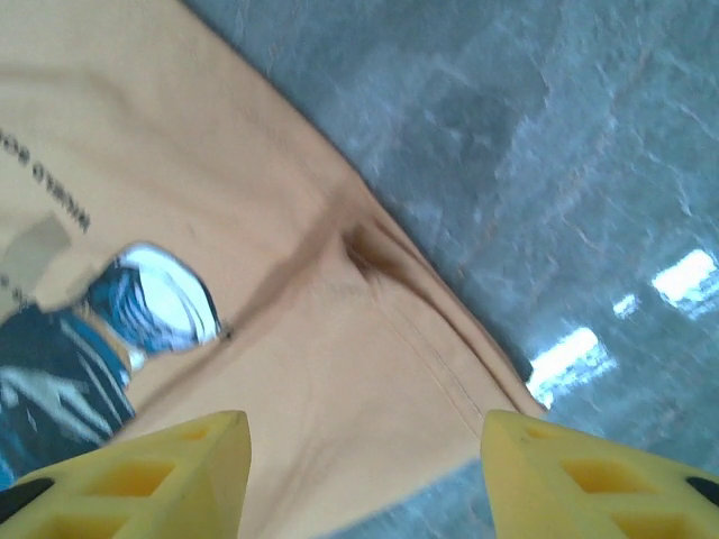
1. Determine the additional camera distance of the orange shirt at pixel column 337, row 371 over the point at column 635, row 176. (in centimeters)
4.3
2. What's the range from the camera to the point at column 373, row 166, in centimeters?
15.0
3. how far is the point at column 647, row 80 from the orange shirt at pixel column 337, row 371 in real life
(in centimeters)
14.3
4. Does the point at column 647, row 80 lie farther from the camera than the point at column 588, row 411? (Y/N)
N
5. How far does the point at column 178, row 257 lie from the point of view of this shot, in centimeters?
17.7
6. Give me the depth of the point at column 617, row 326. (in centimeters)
14.9
